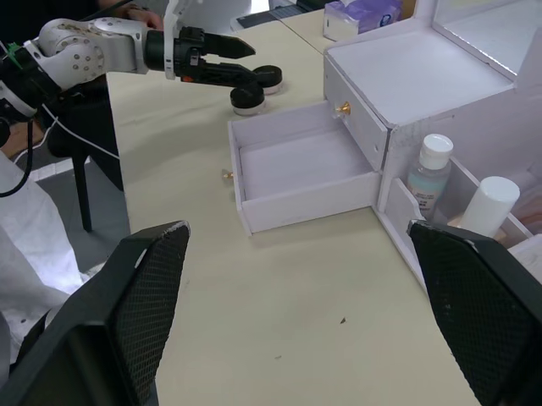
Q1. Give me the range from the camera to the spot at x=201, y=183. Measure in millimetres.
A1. 409 mm

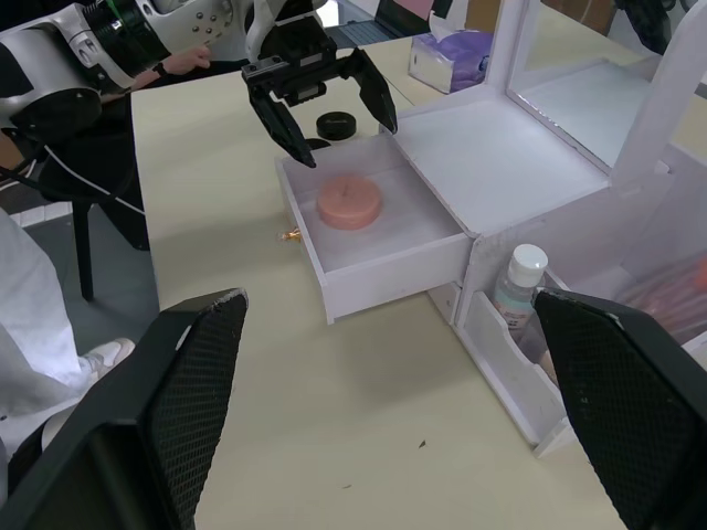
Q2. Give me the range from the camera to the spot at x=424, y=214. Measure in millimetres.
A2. 369 mm

